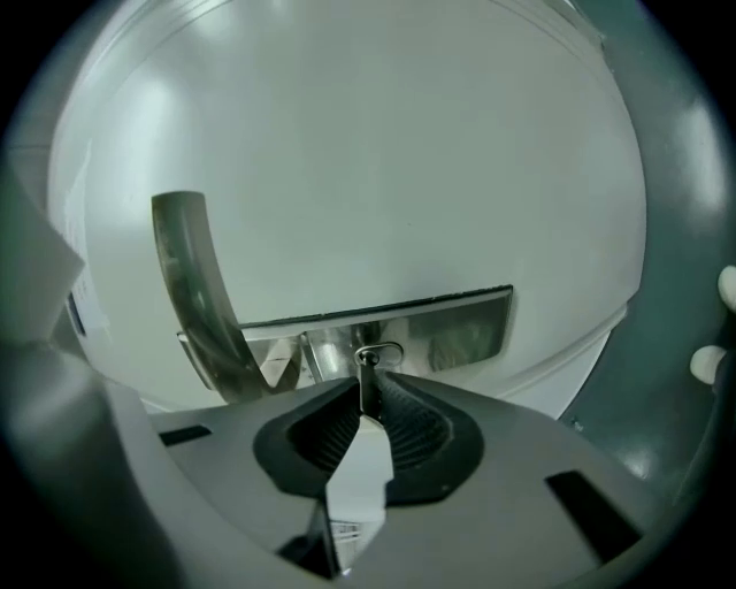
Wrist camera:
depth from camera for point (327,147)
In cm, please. 10.0
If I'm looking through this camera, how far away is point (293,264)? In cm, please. 12.3
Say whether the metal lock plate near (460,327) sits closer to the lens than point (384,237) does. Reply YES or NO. NO
